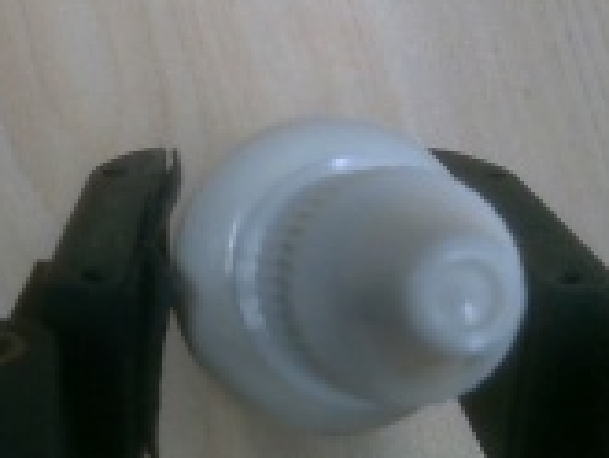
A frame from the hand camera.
Would you say the surface at 311,131 or the surface at 489,112 is farther from the camera? I'd go with the surface at 489,112.
Would you say the surface at 263,190 or the surface at 470,1 is farther from the camera? I'd go with the surface at 470,1.
Would you say the surface at 311,134 or the surface at 119,134 is farther from the camera? I'd go with the surface at 119,134.
